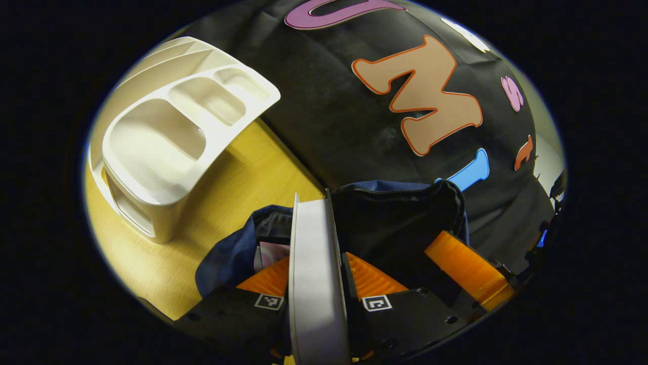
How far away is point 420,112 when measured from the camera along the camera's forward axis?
0.304 metres

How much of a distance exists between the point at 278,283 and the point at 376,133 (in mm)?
393

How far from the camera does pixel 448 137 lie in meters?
0.329

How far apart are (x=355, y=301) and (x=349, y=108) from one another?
0.389 meters

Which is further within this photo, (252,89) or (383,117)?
(383,117)

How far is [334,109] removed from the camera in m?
0.342

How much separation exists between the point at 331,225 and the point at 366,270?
53 millimetres

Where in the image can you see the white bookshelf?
(167, 131)

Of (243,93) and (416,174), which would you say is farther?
(416,174)

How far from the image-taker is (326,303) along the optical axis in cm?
7.4

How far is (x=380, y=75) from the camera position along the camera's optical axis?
0.858 ft

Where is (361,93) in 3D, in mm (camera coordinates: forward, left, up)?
(306, -81, 238)

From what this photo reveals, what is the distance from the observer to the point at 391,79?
0.264 meters

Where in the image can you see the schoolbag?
(395, 213)

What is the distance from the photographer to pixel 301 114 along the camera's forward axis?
0.360 meters

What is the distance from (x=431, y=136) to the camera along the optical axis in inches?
13.34

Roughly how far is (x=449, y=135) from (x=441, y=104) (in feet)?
0.335

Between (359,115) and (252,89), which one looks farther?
(359,115)

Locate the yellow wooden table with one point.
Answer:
(238, 177)

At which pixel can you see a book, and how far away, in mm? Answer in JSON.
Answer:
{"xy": [313, 243], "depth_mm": 121}

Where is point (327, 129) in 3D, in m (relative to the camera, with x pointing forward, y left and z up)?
(0.382, -0.003, 0.160)
